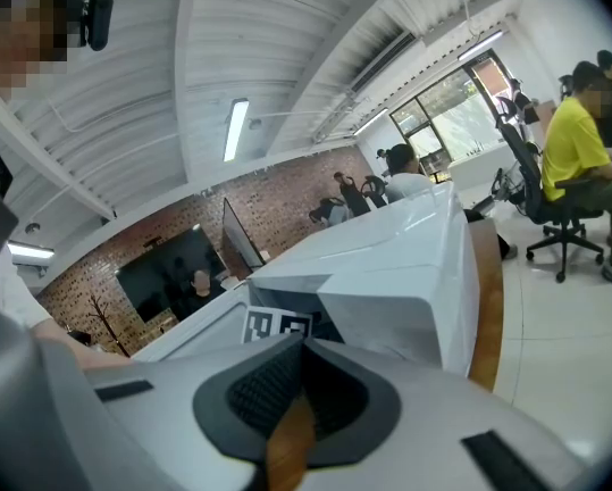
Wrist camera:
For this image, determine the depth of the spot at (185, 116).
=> Approx. 1.39 m
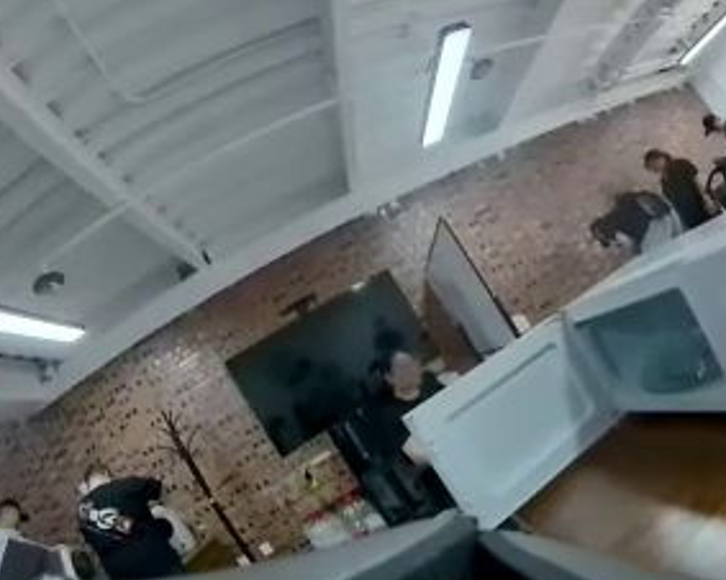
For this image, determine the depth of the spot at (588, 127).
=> Approx. 3.86 m
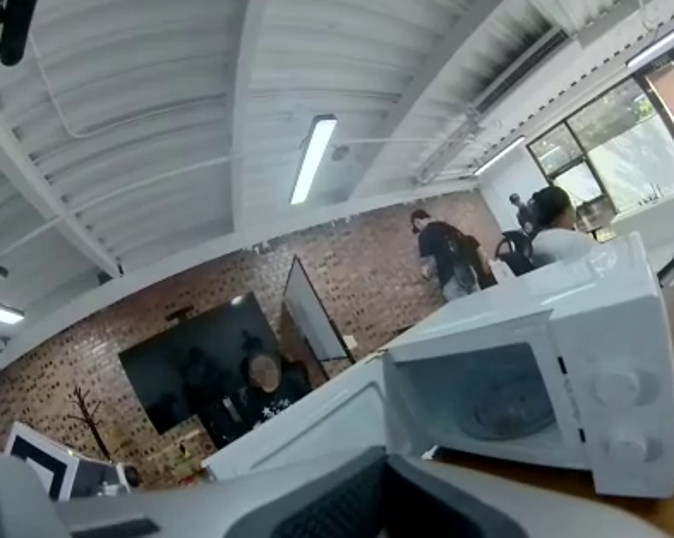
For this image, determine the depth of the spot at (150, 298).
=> Approx. 2.73 m
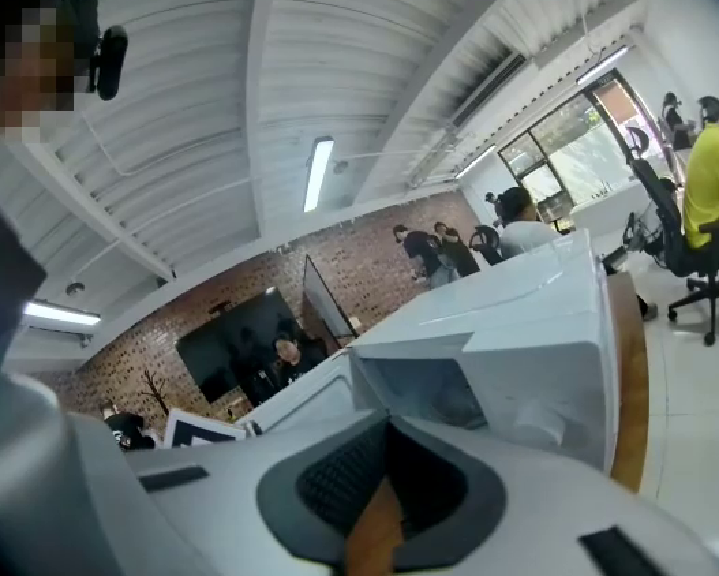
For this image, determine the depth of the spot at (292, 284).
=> Approx. 3.10 m
